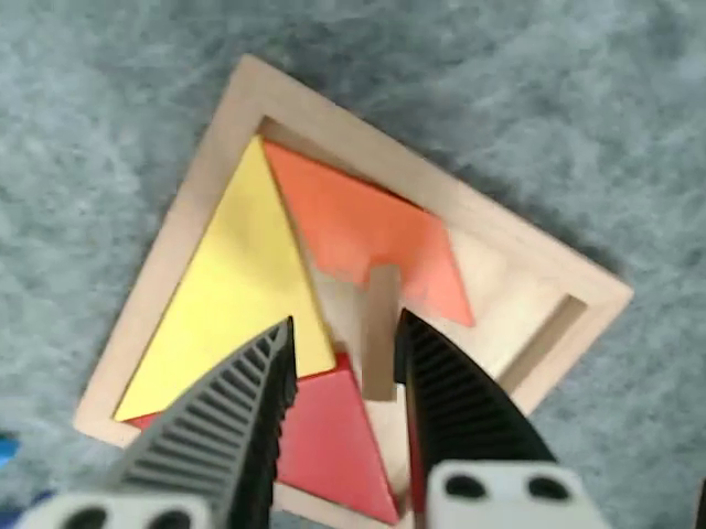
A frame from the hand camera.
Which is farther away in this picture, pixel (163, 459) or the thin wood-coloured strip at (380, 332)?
The thin wood-coloured strip at (380, 332) is further.
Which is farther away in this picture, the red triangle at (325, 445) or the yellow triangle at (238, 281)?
The red triangle is further.
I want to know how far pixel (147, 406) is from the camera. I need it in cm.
It's 15.8cm away.
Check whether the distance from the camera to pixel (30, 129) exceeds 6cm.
yes
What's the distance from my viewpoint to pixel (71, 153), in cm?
Looks like 13.1cm.
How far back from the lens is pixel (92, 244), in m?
Roughly 0.142m.
